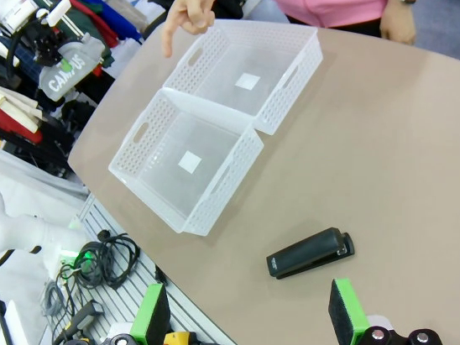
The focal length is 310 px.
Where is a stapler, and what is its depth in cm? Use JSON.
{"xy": [310, 253], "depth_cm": 38.3}
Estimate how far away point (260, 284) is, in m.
0.452
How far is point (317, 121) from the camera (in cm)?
49.7
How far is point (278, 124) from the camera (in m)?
0.528
